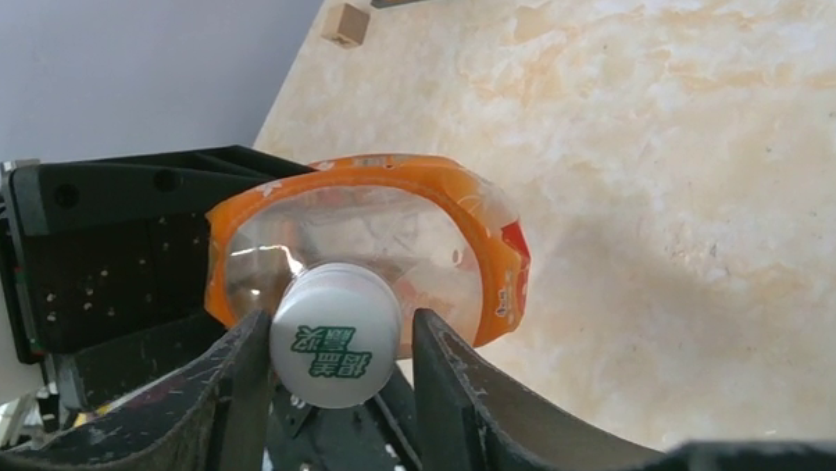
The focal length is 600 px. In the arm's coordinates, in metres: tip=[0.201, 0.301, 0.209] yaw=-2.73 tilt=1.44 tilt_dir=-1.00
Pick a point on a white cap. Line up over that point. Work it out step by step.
White cap: at (336, 317)
Spot straight below the gripper: (697, 420)
Gap right in the picture: about 0.012 m (measured in the arm's xy plane; from this camera angle, the point appears left of the landing spot)
Gap up in the picture: about -0.005 m (measured in the arm's xy plane; from this camera angle, the point appears above the landing spot)
Picture right, in the arm's axes = (cos(yaw), sin(yaw)) = (cos(-2.73), sin(-2.73)) = (-0.916, -0.400)
Picture up, in the arm's axes = (-sin(yaw), cos(yaw)) = (0.400, -0.916)
Move = gap right * picture right + gap up * picture up = 0.012 * (-0.916, -0.400) + (-0.005) * (0.400, -0.916) = (-0.013, 0.000) m
New position = tip + move = (0.201, 0.301) + (-0.013, 0.000) = (0.188, 0.301) m
Length of the move = sqrt((-0.013)^2 + 0.000^2) = 0.013 m
Already lined up (within 0.02 m)? 0.013 < 0.02, so yes
